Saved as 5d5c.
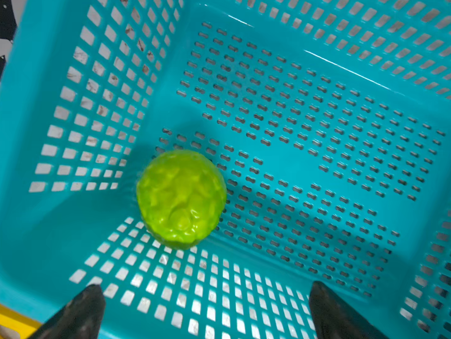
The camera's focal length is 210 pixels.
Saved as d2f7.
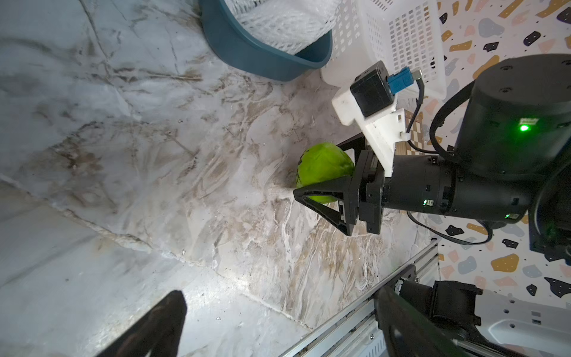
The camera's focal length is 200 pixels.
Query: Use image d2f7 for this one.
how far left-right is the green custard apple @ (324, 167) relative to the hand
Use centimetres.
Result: Roughly 5.0 centimeters right for the green custard apple @ (324, 167).
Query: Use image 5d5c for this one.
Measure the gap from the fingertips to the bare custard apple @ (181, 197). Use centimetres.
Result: The fingertips are 6.0 centimeters from the bare custard apple @ (181, 197).
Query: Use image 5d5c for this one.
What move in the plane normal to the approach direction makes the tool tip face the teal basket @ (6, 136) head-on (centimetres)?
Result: I'd say 9.6 centimeters left and 5.9 centimeters up.
